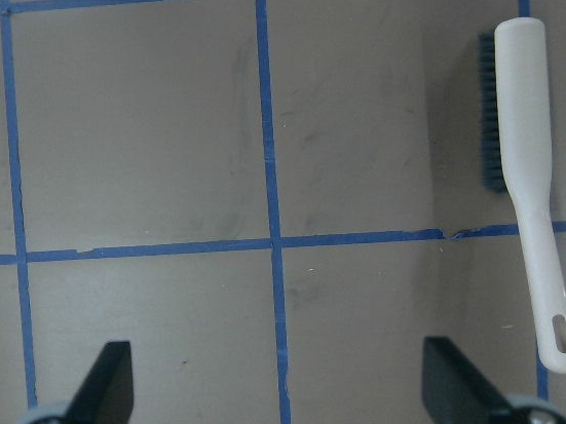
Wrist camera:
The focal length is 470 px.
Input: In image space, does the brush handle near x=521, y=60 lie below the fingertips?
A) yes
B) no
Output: B
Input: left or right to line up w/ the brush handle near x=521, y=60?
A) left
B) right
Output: B
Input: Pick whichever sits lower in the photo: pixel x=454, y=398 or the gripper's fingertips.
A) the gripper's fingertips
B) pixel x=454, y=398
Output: B
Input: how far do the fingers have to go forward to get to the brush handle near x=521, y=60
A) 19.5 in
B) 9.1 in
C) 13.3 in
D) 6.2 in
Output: B
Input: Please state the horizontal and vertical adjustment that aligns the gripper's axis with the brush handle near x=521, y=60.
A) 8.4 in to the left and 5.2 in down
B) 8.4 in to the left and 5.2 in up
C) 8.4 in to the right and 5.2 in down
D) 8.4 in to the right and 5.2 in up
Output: D
